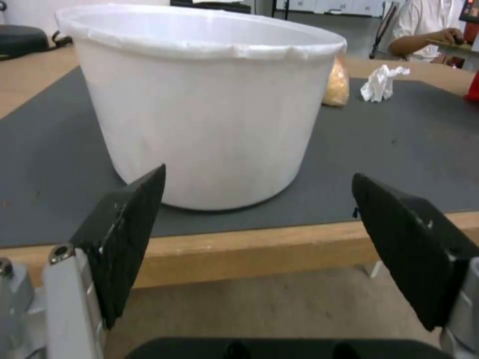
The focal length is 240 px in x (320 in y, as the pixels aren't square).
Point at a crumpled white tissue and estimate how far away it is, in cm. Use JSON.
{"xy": [381, 82], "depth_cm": 44.1}
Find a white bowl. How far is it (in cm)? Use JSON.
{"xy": [205, 104], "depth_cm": 15.1}
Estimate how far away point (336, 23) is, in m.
3.029
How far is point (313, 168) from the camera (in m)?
0.259
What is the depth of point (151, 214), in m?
0.112
